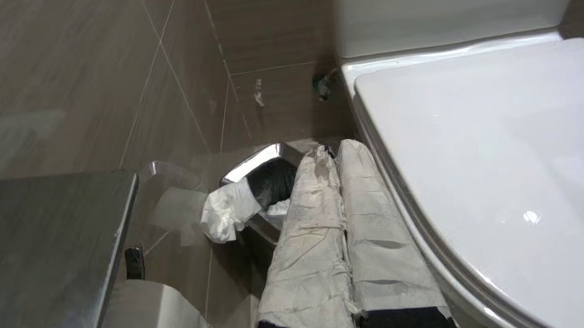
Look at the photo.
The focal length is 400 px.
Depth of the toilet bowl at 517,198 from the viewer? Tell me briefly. That's 47 centimeters.
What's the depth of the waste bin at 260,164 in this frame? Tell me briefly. I'd estimate 80 centimeters.
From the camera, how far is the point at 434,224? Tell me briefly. I'd estimate 47 centimeters.
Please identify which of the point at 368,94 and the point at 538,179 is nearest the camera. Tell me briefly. The point at 538,179, by the look of it.
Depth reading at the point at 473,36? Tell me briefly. It's about 72 centimeters away.
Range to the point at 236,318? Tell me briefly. Depth: 79 centimeters.
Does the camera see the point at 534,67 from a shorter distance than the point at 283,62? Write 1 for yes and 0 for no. 1
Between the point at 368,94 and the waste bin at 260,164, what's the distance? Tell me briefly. I'd say 27 centimeters.
